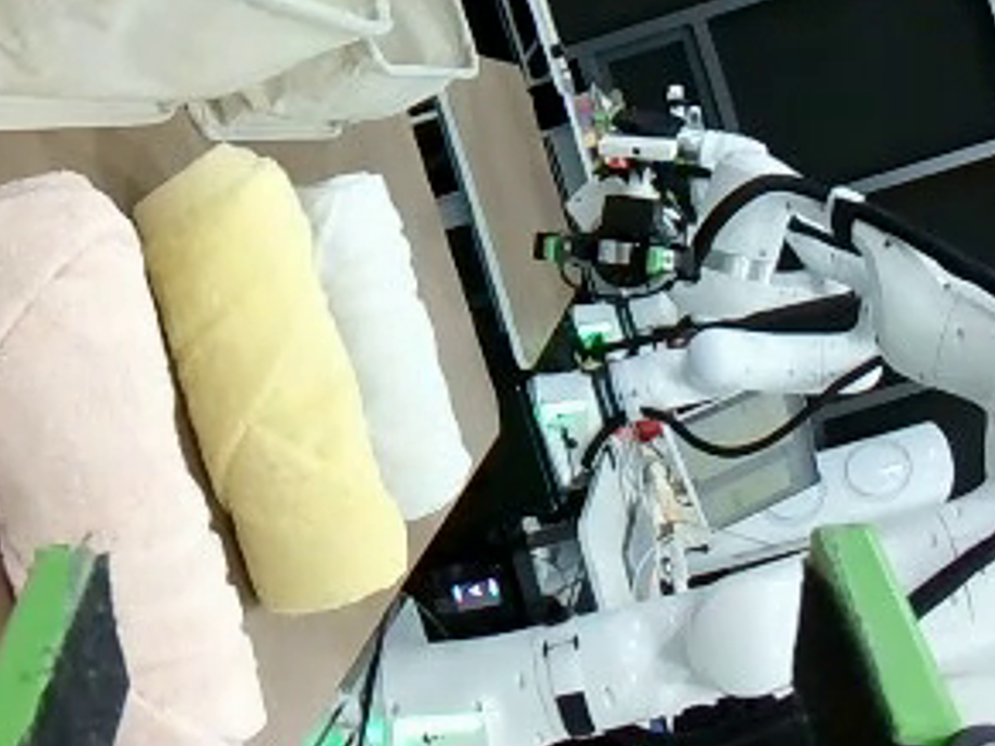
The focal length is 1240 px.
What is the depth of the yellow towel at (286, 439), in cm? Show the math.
Actual span ≈ 21.6 cm
Opposite edges: (198, 162), (339, 605)
Apparent span = √((339 - 198)² + (605 - 162)²) = 465 px
Depth = focal length · actual span / apparent span = 1240 · 21.6 / 465 = 57.6 cm
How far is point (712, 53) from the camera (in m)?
4.206
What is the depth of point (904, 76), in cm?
409.7
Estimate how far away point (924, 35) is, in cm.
404.4
